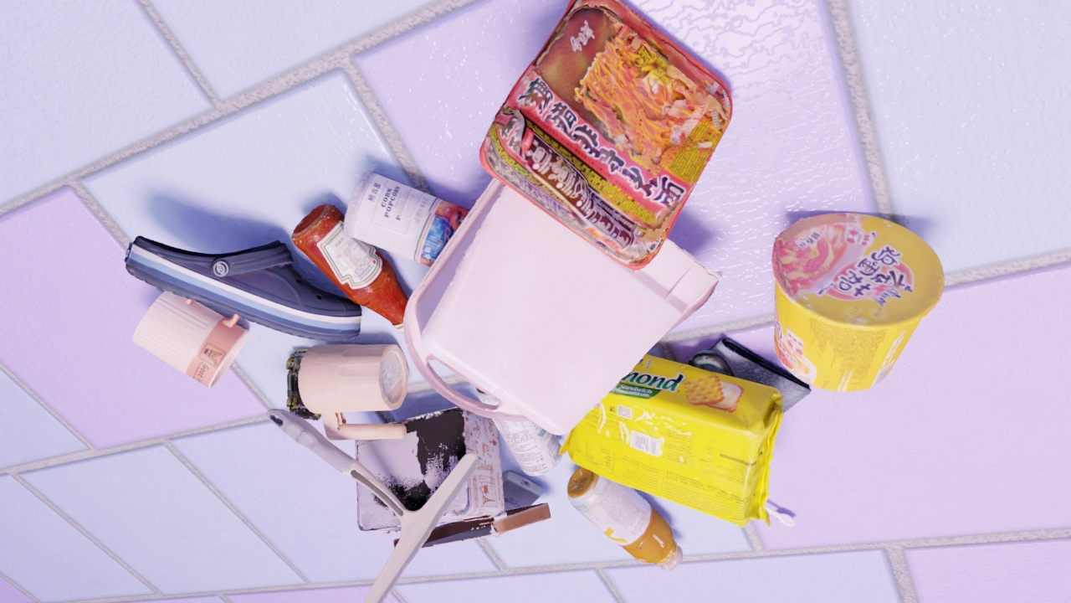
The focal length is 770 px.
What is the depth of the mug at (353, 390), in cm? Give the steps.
Edges: (298, 391), (407, 391)
True size: about 13.1 cm
Size in pixels = 407 - 298 = 109 px
Depth = focal length * true size / size in pixels = 770 * 13.1 / 109 = 92.5 cm
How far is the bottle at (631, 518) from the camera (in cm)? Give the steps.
Edges: (575, 472), (678, 564)
True size: about 18.0 cm
Size in pixels = sqrt((678 - 575)^2 + (564 - 472)^2) = 138 px
Depth = focal length * true size / size in pixels = 770 * 18.0 / 138 = 100.4 cm
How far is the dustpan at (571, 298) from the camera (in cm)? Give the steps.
Edges: (672, 241), (541, 426)
True size: about 21.9 cm
Size in pixels = sqrt((672 - 541)^2 + (426 - 241)^2) = 227 px
Depth = focal length * true size / size in pixels = 770 * 21.9 / 227 = 74.3 cm
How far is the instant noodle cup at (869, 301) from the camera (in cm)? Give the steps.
Edges: (853, 212), (853, 391)
True size: about 15.9 cm
Size in pixels = 391 - 212 = 179 px
Depth = focal length * true size / size in pixels = 770 * 15.9 / 179 = 68.4 cm
